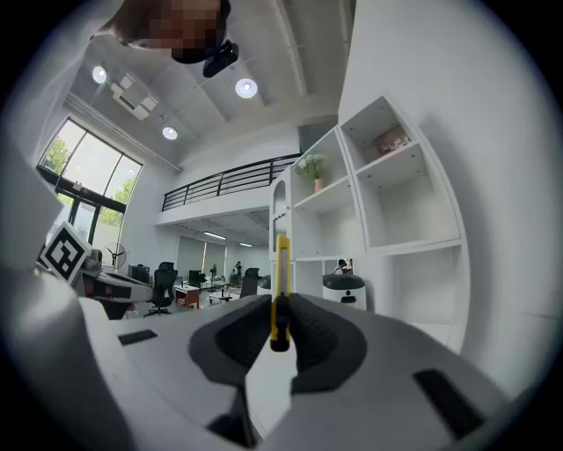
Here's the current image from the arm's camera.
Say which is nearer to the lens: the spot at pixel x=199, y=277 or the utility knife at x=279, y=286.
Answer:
the utility knife at x=279, y=286
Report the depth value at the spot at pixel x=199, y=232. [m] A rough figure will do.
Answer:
about 5.44 metres
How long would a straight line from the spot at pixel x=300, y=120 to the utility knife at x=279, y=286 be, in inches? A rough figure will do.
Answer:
about 169 inches
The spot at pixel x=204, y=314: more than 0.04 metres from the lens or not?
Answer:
yes
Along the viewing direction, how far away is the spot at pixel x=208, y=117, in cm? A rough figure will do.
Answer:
about 331 centimetres
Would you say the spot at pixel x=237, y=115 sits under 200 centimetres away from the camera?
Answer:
no
